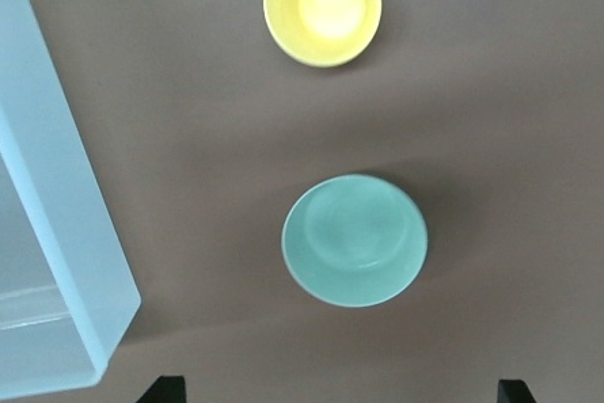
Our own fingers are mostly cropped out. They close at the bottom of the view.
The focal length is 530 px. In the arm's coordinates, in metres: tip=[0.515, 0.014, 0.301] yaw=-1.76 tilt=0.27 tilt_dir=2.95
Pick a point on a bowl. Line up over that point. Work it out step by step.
Bowl: pixel (354, 238)
Going straight down, the gripper lands at: (365, 135)
Offset right in the picture ≈ -0.012 m
Offset up in the picture ≈ -0.097 m
Picture right, in the arm's axes = (cos(yaw), sin(yaw)) = (cos(-1.76), sin(-1.76)) = (-0.188, -0.982)
Picture up, in the arm's axes = (-sin(yaw), cos(yaw)) = (0.982, -0.188)
Move = offset right × picture right + offset up × picture up = -0.012 × (-0.188, -0.982) + (-0.097) × (0.982, -0.188) = (-0.093, 0.030) m
Target = tip + move = (0.515, 0.014) + (-0.093, 0.030) = (0.422, 0.044) m
Length of the move = √((-0.093)² + 0.030²) = 0.098 m
Lined up before moving (within 0.02 m)? 0.098 ≥ 0.02, so no
